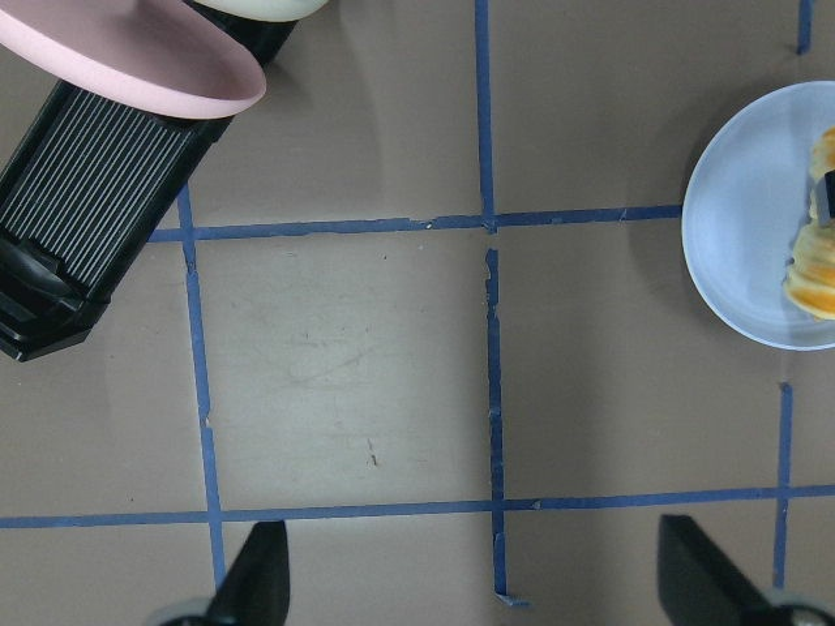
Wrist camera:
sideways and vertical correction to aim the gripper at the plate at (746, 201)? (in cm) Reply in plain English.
In the wrist camera view, aligning the jaws with the plate at (746, 201) takes a move of 24.0 centimetres right and 11.1 centimetres up.
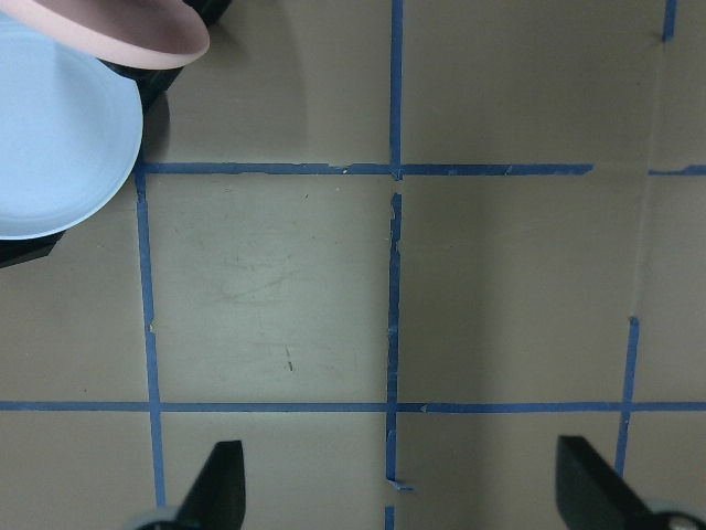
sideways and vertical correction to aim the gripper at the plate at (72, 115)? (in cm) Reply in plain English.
In the wrist camera view, aligning the jaws with the plate at (72, 115) takes a move of 26.6 centimetres left and 15.7 centimetres up.
